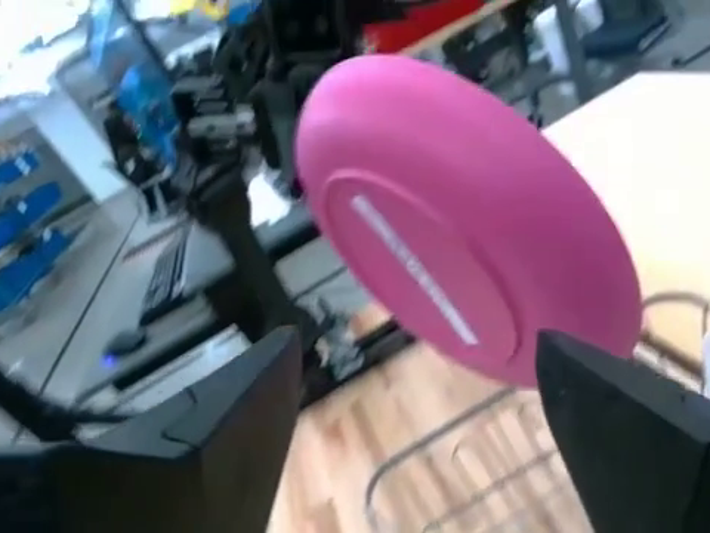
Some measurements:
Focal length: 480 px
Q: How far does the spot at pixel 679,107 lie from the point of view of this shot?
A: 1043 mm
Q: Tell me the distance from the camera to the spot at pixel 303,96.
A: 301 mm
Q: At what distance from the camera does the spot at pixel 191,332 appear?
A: 1055 mm
